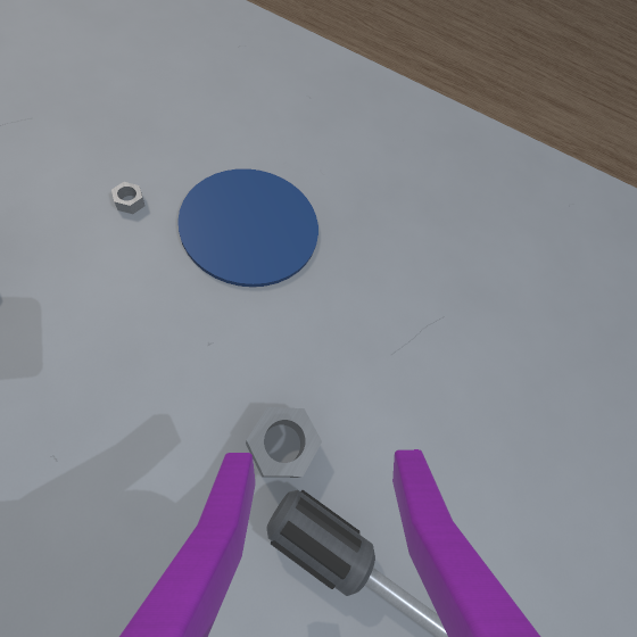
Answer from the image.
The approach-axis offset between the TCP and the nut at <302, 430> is 0.06 meters.
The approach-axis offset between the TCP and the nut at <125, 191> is 0.16 meters.
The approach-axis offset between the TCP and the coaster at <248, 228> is 0.15 meters.
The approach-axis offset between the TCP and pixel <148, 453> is 0.05 meters.
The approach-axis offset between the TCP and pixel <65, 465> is 0.04 meters.
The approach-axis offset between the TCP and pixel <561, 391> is 0.11 meters.
